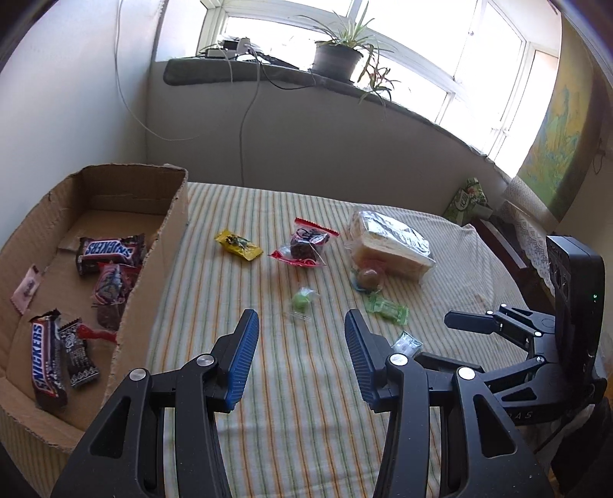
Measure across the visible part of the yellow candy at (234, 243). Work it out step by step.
True span ≈ 4.8 cm
Edge pixels: (217, 235), (258, 255)
Span in the image = √((258 − 217)² + (255 − 235)²) = 46 px
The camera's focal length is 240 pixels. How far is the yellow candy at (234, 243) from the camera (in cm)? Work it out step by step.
Depth = focal length × true span ÷ span in the image = 240 × 4.8 ÷ 46 = 25.0 cm
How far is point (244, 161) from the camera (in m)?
0.626
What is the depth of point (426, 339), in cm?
21.6
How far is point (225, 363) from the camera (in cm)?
7.5
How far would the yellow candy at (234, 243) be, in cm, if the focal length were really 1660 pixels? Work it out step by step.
Depth = focal length × true span ÷ span in the image = 1660 × 4.8 ÷ 46 = 173.2 cm
